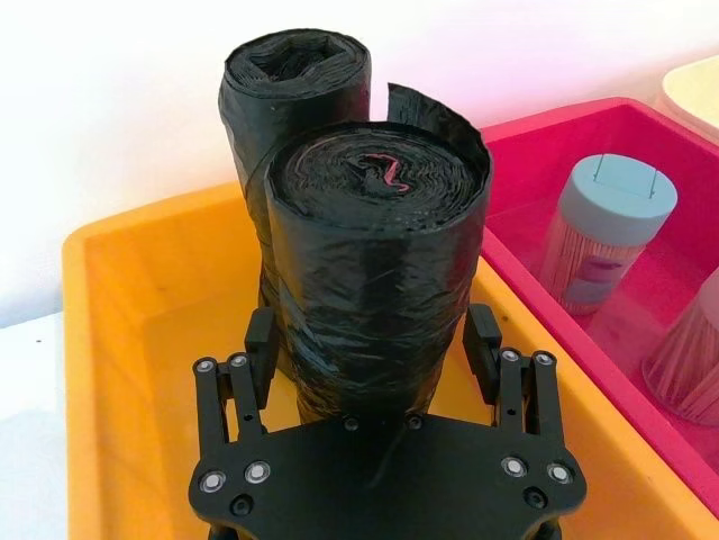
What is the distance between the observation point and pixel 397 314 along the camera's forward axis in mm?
101

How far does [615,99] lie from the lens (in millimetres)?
307

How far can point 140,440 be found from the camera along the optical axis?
0.198 m

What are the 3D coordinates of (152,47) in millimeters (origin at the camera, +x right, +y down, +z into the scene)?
(-96, -103, 203)

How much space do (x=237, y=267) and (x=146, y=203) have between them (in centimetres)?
6.4

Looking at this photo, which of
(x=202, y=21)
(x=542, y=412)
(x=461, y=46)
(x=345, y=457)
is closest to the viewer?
(x=345, y=457)

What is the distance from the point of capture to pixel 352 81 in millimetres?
124

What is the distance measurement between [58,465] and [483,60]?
0.329 metres

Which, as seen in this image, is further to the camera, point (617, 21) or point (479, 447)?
point (617, 21)

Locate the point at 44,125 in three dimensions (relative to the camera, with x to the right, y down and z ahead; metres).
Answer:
(-0.149, -0.069, 0.208)

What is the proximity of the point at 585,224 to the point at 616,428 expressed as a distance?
0.360 ft

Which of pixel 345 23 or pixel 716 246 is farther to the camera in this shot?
pixel 716 246

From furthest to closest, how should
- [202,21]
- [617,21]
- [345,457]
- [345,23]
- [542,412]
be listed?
[617,21] → [345,23] → [202,21] → [542,412] → [345,457]

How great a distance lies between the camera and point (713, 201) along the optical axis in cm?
27.7

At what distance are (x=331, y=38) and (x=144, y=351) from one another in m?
0.200

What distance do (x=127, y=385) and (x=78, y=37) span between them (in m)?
0.155

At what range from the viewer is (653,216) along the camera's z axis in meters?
0.208

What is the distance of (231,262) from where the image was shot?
10.57 inches

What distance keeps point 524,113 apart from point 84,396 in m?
0.321

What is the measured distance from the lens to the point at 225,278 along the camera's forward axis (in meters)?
0.274

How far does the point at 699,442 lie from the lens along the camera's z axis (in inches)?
8.51

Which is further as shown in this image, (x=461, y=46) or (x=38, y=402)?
(x=461, y=46)

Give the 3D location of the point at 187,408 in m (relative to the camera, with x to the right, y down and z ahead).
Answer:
(-0.090, 0.072, 0.232)
